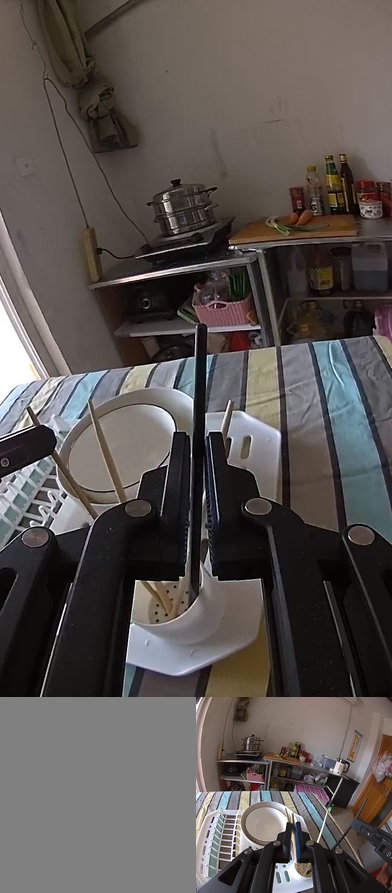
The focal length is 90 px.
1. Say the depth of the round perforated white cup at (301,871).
144 mm.
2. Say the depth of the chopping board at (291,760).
1023 mm.
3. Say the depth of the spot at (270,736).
1176 mm.
